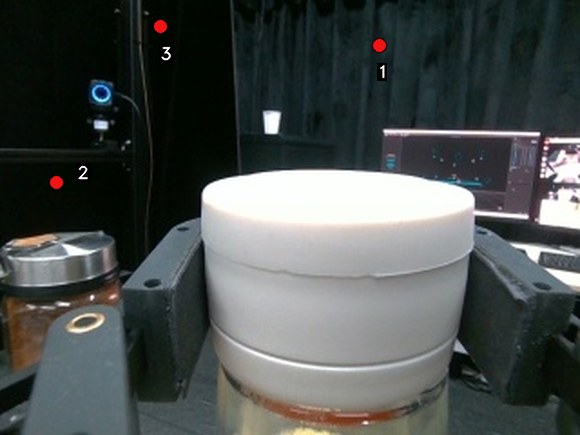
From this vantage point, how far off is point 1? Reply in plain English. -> It's 1.93 m away.
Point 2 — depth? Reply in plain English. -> About 1.18 m from the camera.
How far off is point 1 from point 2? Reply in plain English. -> They're about 1.55 m apart.
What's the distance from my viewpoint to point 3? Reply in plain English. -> Its depth is about 1.31 m.
